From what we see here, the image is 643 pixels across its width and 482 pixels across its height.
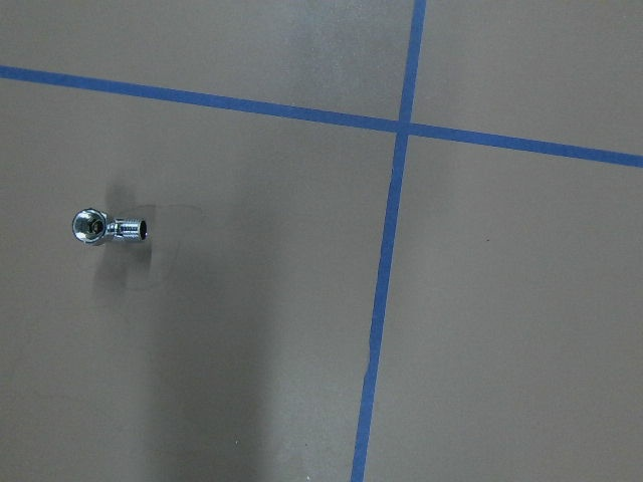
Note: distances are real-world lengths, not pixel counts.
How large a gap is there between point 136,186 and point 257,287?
13.0 cm

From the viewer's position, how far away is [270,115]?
38.7 centimetres

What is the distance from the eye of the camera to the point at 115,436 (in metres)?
0.370

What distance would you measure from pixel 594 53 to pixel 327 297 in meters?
0.310

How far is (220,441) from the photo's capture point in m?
0.373

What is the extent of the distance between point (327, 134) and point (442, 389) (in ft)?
0.759

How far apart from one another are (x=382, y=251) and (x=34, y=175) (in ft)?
0.959

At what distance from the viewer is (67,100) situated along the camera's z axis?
1.255 feet

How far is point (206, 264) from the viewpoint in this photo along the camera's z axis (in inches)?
14.93

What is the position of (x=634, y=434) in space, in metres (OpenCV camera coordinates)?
(0.260, 0.162, 0.382)

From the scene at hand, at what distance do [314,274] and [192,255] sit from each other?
0.333ft

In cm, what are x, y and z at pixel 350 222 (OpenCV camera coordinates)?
(2.4, -1.4, 38.5)

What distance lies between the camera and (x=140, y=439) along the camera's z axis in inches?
14.59

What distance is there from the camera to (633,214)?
391 millimetres

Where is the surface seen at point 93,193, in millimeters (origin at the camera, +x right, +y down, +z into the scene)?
(-187, -38, 379)

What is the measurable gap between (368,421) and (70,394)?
0.240m

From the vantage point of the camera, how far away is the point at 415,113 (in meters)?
0.390

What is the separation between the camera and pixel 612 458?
38.1 centimetres
